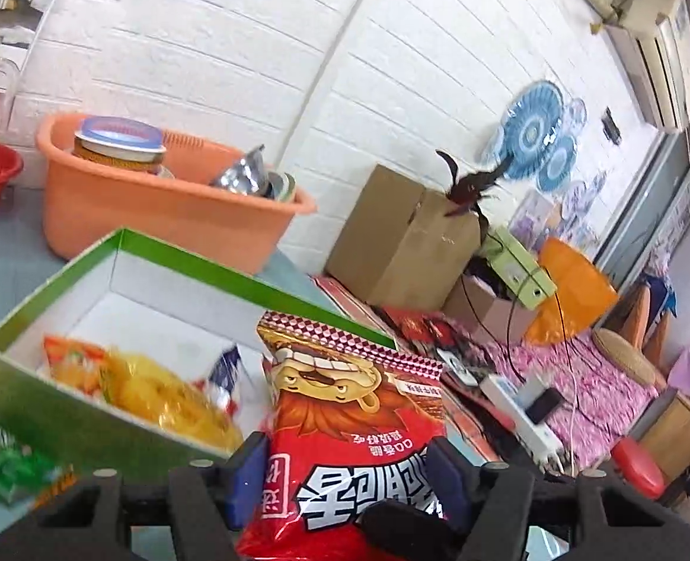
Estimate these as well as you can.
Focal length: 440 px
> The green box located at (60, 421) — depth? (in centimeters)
18.9cm.
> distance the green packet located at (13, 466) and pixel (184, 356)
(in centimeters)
19.8cm.
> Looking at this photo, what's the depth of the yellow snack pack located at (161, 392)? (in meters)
0.239m.
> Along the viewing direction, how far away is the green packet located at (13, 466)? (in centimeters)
16.1cm.
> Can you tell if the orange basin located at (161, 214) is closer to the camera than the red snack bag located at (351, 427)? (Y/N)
N.
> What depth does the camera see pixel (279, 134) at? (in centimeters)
71.6cm.
